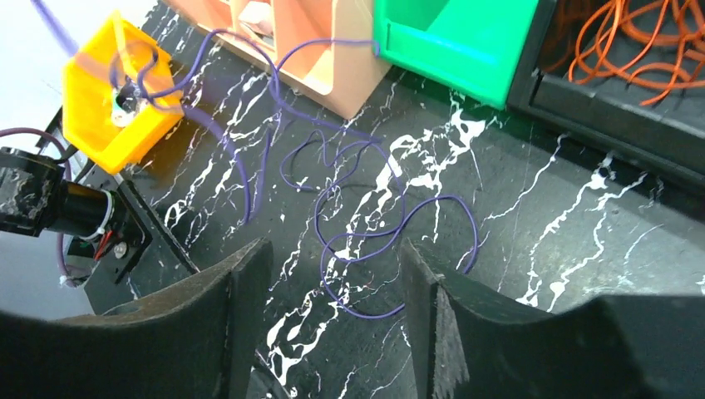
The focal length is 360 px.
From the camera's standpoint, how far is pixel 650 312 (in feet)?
0.11

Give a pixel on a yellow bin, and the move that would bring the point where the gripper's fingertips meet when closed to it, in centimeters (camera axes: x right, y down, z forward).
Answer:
(116, 108), offset (-31.6, -14.7, 34.0)

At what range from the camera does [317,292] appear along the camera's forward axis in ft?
0.94

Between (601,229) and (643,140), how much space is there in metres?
0.06

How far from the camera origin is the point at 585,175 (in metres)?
0.22

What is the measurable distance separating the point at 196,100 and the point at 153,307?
0.43 meters

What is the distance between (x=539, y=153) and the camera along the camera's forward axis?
23.8cm

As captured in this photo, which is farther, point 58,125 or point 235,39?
point 58,125

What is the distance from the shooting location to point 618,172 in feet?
0.70

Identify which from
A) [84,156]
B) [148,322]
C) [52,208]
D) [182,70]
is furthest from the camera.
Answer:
[84,156]

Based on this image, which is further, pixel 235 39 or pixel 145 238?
pixel 145 238

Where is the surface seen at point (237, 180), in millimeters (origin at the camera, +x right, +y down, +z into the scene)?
(-119, -23, 369)

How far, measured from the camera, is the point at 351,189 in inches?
11.81

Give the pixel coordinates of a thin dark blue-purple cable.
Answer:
[366,224]

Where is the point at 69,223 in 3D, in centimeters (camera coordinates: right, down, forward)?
(-32.2, 2.3, 40.4)

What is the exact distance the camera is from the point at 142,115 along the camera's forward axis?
1.366 feet

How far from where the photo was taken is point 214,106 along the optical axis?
42.9 centimetres

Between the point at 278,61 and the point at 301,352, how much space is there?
25.5 cm

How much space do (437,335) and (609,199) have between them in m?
0.19
